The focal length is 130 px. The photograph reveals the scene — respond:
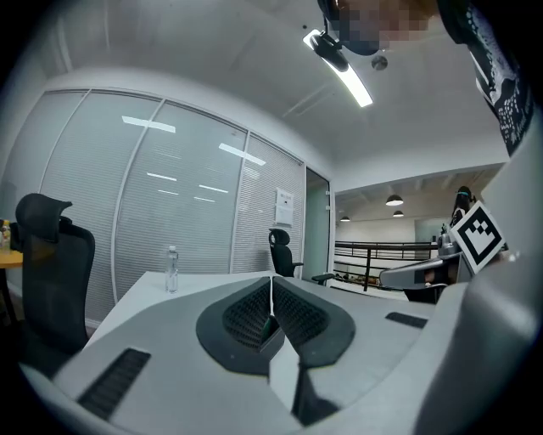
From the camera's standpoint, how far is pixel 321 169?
2.42m

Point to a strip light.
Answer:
[348, 73]

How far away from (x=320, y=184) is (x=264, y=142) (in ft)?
5.41

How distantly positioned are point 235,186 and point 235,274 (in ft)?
2.89

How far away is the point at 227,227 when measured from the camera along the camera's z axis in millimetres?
1246

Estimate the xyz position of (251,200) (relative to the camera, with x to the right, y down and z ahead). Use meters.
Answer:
(-0.194, -0.170, 1.440)

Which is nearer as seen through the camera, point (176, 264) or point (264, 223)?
point (176, 264)

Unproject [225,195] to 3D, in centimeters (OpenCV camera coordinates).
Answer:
(-44.2, -20.5, 125.9)

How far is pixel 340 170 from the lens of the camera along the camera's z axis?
2.57 metres

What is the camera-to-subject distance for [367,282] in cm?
182.2

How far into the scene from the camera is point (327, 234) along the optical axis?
2.43 m

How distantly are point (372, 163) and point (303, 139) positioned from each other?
142.5 cm

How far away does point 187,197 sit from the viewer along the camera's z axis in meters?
1.04

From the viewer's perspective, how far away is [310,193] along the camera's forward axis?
2.81 m

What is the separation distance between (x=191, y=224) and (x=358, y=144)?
3340 mm

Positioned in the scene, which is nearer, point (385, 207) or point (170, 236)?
point (170, 236)

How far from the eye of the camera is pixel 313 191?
2774 mm

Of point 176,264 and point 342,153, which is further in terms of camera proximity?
point 342,153
